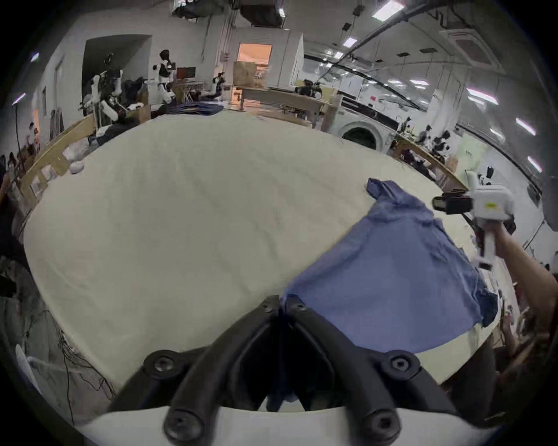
the point at (402, 198) camera depth: 0.363 m
measured depth of the point at (246, 302): 0.162 m
lens-to-point at (179, 225) distance: 0.207 m
